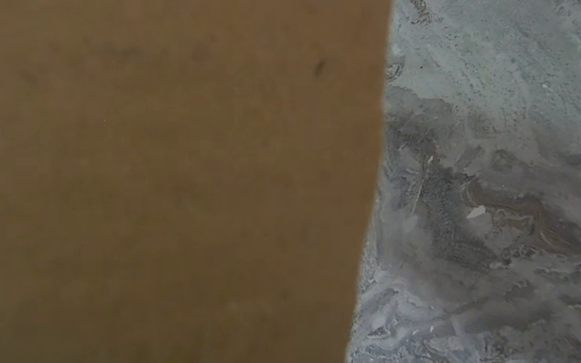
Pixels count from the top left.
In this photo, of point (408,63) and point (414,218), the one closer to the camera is point (414,218).
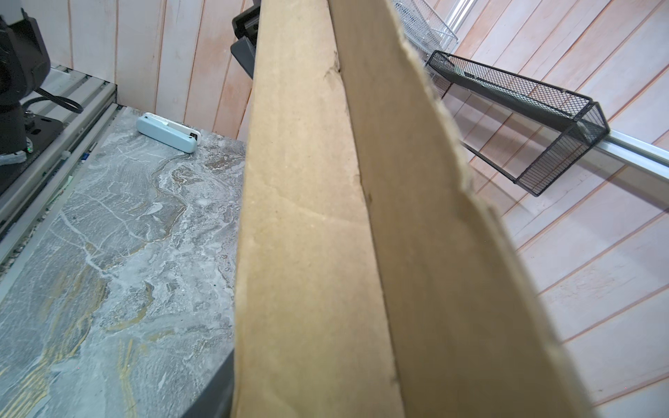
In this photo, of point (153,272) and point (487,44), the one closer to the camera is point (153,272).
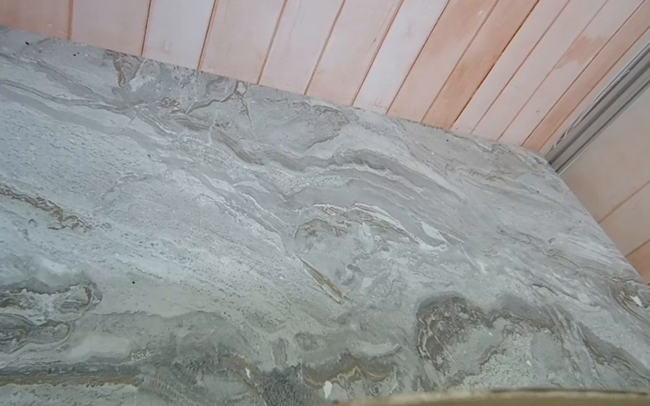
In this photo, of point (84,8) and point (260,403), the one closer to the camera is point (260,403).
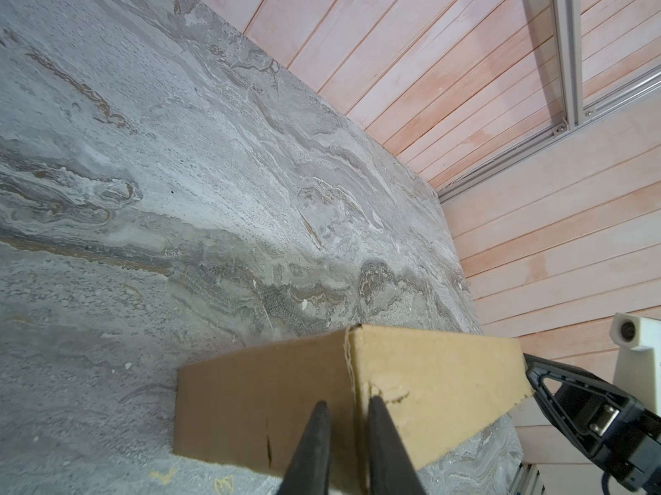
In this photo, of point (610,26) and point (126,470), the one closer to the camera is point (126,470).
